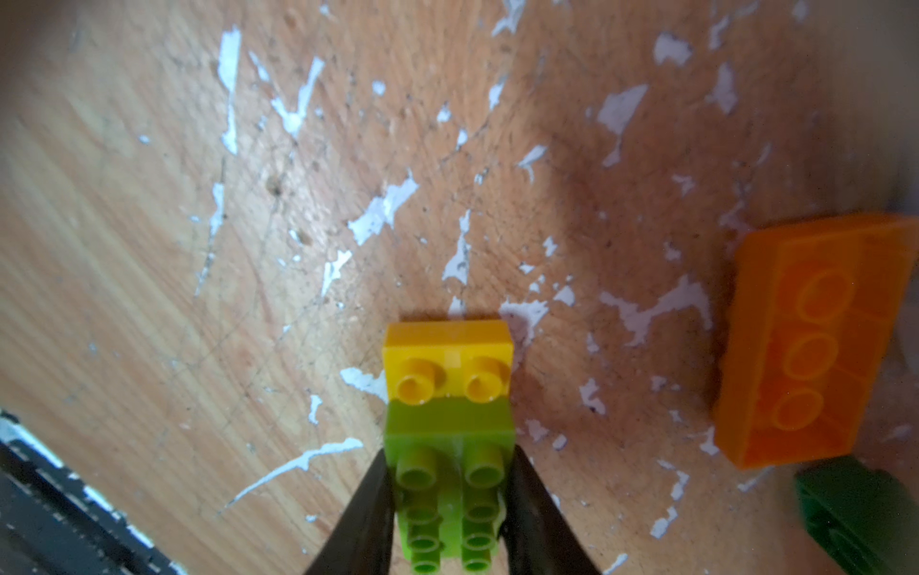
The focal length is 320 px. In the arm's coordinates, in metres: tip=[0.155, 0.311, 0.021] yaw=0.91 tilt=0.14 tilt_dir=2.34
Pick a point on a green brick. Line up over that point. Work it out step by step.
Green brick: pixel (448, 440)
Spot straight below the gripper: (452, 463)
Offset right in the image ≈ -0.001 m
Offset up in the image ≈ 0.019 m
Image right, in the arm's axes = (cos(yaw), sin(yaw)) = (cos(0.91), sin(0.91)) = (0.614, 0.790)
Image up, in the arm's axes = (-sin(yaw), cos(yaw)) = (-0.790, 0.614)
Move = offset right · image right + offset up · image up = -0.001 · (0.614, 0.790) + 0.019 · (-0.790, 0.614) = (-0.016, 0.011) m
Goal = tip + move = (0.155, 0.311) + (-0.016, 0.011) = (0.139, 0.322) m
Length of the move = √((-0.016)² + 0.011²) = 0.019 m
Lined up to begin with (within 0.02 m)? 0.019 < 0.02, so yes
